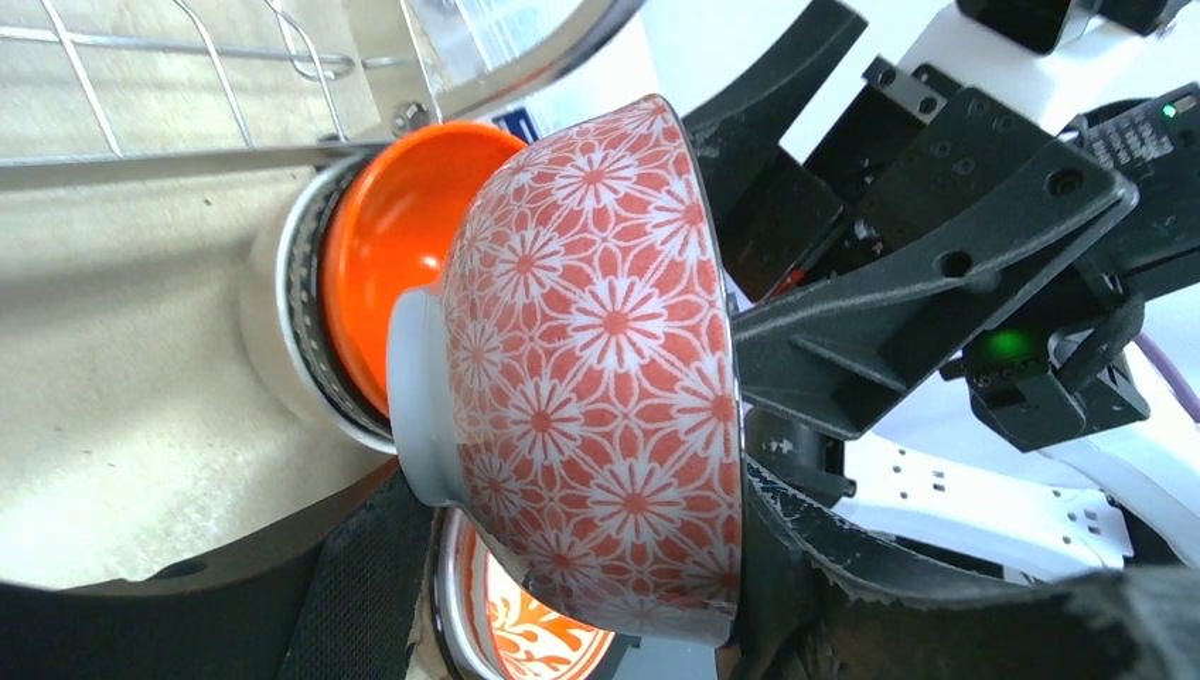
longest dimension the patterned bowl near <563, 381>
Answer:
That's around 8.6cm.
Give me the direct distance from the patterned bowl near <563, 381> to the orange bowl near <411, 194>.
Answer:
Best guess: 15.0cm.
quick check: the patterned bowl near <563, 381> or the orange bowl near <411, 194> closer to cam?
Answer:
the patterned bowl
